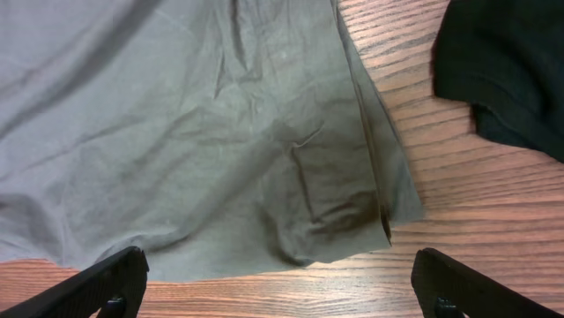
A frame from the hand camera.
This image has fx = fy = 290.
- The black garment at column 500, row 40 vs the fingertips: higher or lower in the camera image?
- Higher
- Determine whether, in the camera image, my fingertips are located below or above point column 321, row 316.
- Above
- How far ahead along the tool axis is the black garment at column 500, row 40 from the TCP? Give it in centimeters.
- Roughly 10.1 cm
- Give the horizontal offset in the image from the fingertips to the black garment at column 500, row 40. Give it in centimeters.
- Right: 12.3 cm
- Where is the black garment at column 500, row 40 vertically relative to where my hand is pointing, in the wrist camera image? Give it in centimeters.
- Up: 6.5 cm
